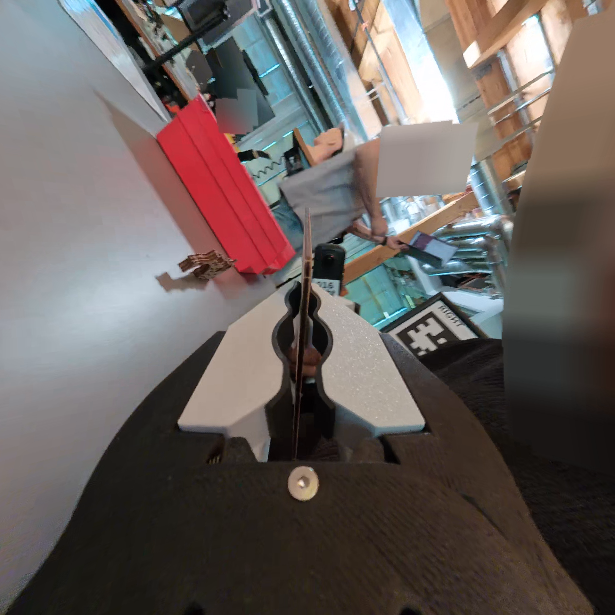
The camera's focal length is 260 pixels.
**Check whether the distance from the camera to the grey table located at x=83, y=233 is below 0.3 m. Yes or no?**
yes

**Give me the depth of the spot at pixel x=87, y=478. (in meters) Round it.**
0.10 m

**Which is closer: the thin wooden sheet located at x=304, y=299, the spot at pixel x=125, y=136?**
the thin wooden sheet located at x=304, y=299

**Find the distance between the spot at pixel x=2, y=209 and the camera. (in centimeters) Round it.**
12 cm

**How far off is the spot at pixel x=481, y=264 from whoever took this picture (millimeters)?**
3194 mm

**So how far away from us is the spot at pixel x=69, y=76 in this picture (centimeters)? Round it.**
26 cm

